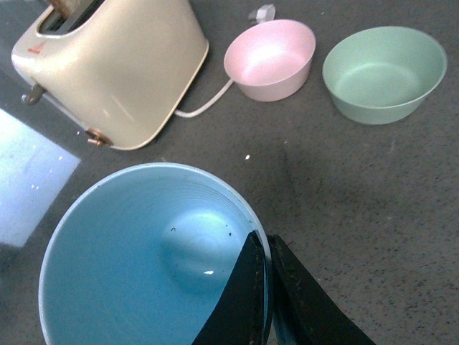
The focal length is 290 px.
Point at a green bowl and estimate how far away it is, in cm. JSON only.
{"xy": [384, 71], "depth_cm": 34.2}
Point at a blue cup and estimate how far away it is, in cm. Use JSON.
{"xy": [144, 266], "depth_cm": 14.8}
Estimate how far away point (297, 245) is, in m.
0.288
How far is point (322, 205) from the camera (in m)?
0.298
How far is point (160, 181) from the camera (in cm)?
11.9
